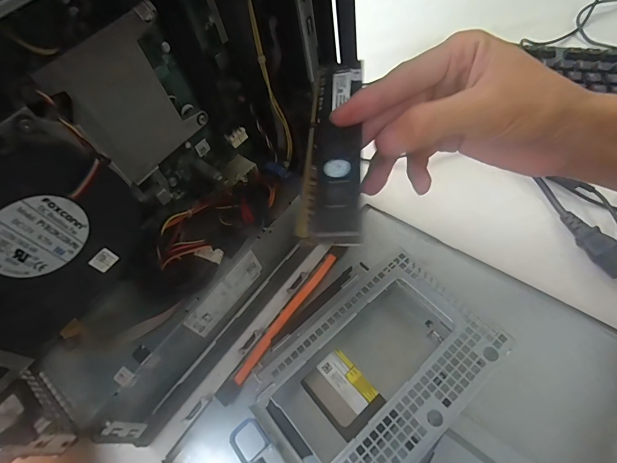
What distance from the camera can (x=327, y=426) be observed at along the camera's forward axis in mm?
264

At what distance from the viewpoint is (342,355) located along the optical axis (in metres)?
0.29

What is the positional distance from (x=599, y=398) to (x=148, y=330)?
350 mm

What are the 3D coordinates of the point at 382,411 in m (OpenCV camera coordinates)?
(0.050, 0.122, 0.238)

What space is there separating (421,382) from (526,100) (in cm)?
18.7

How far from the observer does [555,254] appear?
1.060 ft

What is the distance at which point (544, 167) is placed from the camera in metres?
0.22

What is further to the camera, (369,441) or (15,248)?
(369,441)

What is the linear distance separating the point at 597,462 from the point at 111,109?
15.66 inches

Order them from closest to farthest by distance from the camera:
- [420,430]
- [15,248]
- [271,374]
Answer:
[15,248] < [420,430] < [271,374]

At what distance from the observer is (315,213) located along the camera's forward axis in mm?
173

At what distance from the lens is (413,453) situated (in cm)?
22.3

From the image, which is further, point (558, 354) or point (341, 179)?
point (558, 354)

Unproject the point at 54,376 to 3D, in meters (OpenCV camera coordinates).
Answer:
(-0.189, 0.108, 0.264)

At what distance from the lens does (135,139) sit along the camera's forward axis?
0.742 ft

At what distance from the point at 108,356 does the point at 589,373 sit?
37.3cm

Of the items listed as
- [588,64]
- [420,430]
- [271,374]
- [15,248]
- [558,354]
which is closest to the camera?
[15,248]

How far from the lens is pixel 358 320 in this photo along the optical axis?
0.30 meters

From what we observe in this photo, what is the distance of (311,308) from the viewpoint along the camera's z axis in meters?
0.32

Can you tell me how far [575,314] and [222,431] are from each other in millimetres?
310

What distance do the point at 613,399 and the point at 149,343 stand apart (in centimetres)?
35.4

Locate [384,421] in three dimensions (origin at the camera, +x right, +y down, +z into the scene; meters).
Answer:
(0.051, 0.127, 0.234)

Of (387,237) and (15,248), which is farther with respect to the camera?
(387,237)
